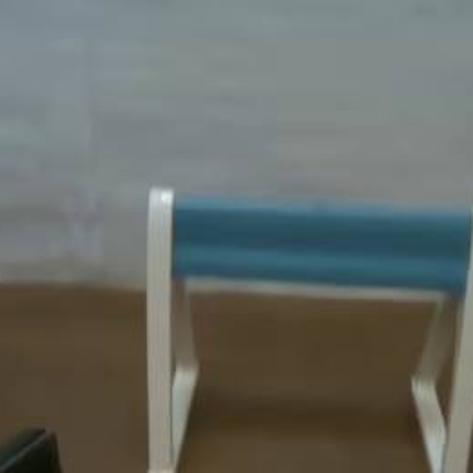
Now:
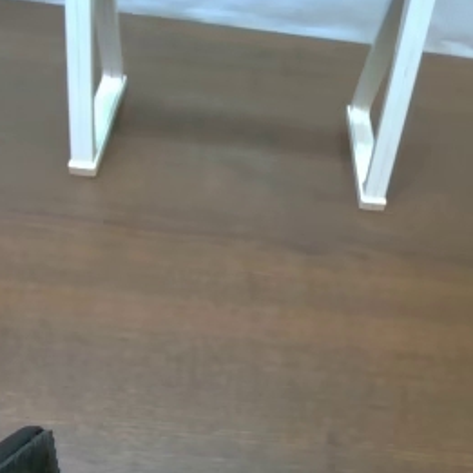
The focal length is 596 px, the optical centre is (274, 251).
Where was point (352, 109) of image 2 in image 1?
[417, 383]
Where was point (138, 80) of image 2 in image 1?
[210, 368]
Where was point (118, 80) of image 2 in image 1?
[191, 373]
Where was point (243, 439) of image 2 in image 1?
out of view
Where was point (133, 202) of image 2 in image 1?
out of view
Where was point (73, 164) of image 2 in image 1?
out of view
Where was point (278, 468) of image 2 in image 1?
out of view
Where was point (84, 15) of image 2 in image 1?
[166, 347]
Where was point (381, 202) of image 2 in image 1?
out of view
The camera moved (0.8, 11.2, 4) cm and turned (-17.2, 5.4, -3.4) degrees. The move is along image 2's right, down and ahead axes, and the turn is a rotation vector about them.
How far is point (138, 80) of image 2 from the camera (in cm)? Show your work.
Same point in image 1: (210, 368)
Lens distortion: small
Without the rotation = (210, 368) rotated by (17.2, -5.4, 3.4) degrees = (152, 182)
Disparity in y = 182 − 80 = 102 px
Pixels from centre = 182 − 251 = -69 px
Depth = (focal length × move down − pixels from centre × move ahead) / disparity = (596 × 11.2 − (-69) × 4) / 102 = (6675.2 − (-276)) / 102 = 6951.2 / 102 = 68.1 cm
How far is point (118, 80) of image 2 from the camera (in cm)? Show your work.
Same point in image 1: (191, 373)
Lens distortion: small
Without the rotation = (191, 373) rotated by (17.2, -5.4, 3.4) degrees = (132, 186)
Disparity in y = 186 − 80 = 106 px
Pixels from centre = 186 − 251 = -65 px
Depth = (focal length × move down − pixels from centre × move ahead) / disparity = (596 × 11.2 − (-65) × 4) / 106 = (6675.2 − (-260)) / 106 = 6935.2 / 106 = 65.4 cm
